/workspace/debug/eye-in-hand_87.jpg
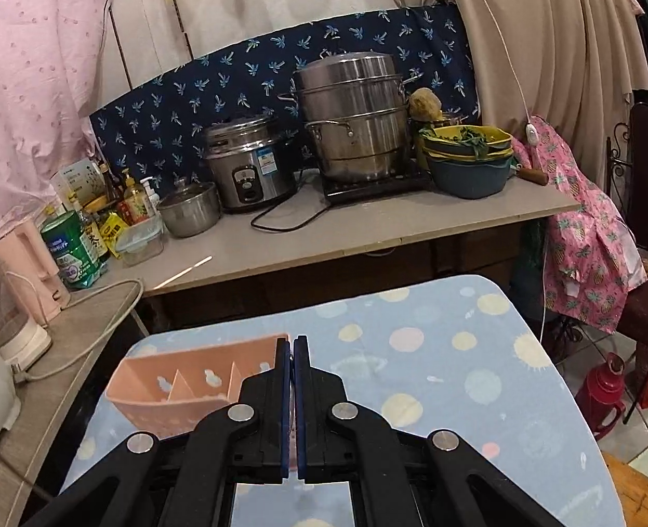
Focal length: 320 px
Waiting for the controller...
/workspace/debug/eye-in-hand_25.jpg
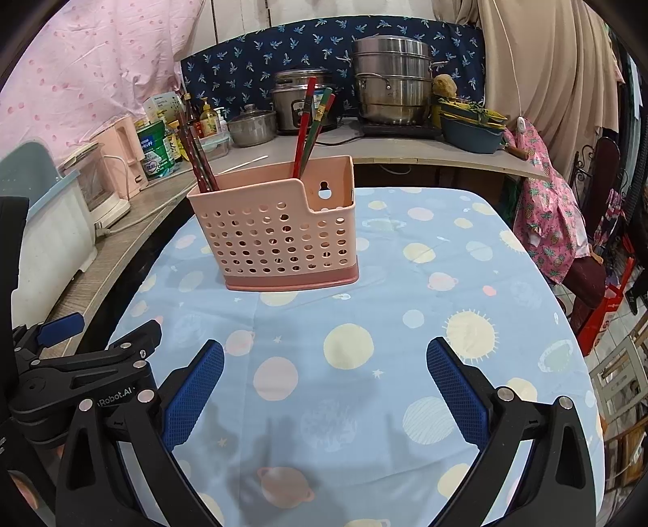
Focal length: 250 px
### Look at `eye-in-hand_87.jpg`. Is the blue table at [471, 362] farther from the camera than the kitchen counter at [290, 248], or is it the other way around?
That would be the kitchen counter.

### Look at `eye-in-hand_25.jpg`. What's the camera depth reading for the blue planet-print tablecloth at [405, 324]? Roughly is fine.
Its depth is about 26 centimeters.

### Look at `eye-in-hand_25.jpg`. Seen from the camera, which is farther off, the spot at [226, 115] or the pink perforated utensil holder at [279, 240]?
That would be the spot at [226, 115].

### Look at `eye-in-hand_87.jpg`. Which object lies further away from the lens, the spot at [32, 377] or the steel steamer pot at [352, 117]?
I think the steel steamer pot at [352, 117].

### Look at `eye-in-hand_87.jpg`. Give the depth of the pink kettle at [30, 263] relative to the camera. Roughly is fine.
50 centimeters or so.

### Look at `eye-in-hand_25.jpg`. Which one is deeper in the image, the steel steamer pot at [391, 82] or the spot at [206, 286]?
The steel steamer pot at [391, 82] is further.

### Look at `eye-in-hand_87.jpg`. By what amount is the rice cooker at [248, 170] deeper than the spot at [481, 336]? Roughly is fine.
44 centimeters.

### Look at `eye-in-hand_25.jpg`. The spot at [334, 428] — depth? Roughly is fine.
The spot at [334, 428] sits about 19 centimeters away.

